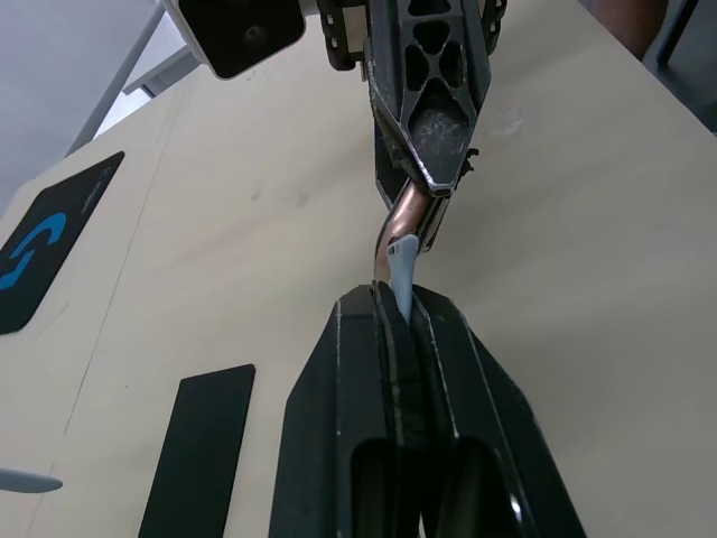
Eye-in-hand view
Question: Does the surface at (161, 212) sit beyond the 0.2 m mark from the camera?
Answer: yes

